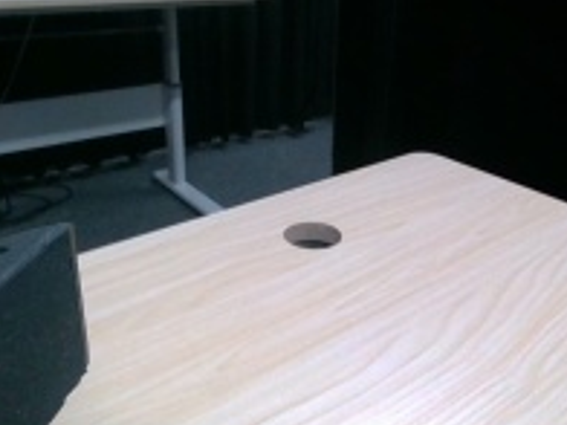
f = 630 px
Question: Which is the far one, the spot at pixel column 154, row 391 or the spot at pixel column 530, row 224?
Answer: the spot at pixel column 530, row 224

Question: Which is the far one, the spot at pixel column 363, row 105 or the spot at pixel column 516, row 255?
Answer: the spot at pixel column 363, row 105

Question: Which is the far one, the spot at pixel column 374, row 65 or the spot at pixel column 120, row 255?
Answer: the spot at pixel column 374, row 65

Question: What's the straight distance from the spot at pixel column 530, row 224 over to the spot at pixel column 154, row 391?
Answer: 15 in

